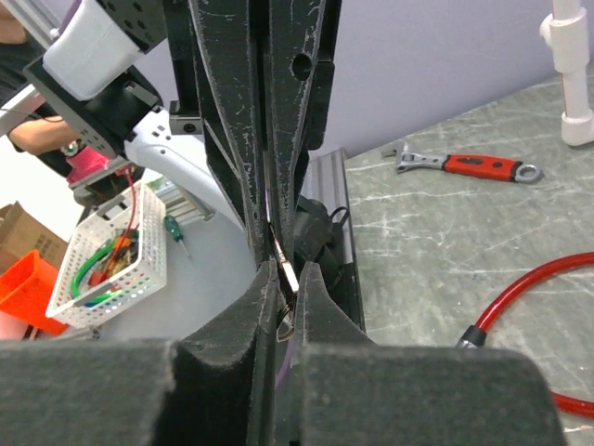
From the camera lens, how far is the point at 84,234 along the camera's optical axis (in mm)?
941

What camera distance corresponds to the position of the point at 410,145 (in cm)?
69.3

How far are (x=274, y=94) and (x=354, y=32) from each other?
0.54m

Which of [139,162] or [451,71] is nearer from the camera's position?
[139,162]

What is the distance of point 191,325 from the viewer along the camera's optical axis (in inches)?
25.97

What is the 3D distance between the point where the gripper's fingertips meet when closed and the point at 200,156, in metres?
0.36

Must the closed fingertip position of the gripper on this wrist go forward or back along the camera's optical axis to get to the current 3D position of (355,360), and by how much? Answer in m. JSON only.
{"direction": "back", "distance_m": 0.117}

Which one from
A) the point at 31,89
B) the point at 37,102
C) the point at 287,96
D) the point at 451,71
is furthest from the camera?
the point at 37,102

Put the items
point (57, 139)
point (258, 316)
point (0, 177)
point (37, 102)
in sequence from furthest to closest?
point (0, 177) → point (57, 139) → point (37, 102) → point (258, 316)

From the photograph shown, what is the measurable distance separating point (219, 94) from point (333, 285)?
1.448 ft

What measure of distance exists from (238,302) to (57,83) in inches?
16.84

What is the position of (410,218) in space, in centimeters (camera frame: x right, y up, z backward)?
(16.7, 0.6, -58.8)

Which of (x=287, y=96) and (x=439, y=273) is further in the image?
(x=439, y=273)

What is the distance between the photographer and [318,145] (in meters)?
0.22

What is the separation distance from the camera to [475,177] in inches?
22.75

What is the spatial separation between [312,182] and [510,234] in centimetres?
36.6

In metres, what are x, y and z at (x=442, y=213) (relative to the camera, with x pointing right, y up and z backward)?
(0.207, 0.014, -0.567)

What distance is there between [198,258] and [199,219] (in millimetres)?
118

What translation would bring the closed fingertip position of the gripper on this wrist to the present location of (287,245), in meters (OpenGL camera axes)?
(-0.002, 0.009, -0.005)

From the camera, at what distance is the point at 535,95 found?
0.63 m

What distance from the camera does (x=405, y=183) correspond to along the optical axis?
2.103 ft

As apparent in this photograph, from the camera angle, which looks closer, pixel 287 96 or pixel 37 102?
pixel 287 96

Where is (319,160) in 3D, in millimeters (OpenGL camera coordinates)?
(45, 123, -792)

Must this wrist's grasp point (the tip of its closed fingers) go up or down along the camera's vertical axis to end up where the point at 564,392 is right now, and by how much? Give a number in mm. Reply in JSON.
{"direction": "down", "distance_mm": 139}

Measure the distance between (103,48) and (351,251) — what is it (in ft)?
1.33

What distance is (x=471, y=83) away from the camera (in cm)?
67.4

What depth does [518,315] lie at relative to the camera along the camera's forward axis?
1.400 feet
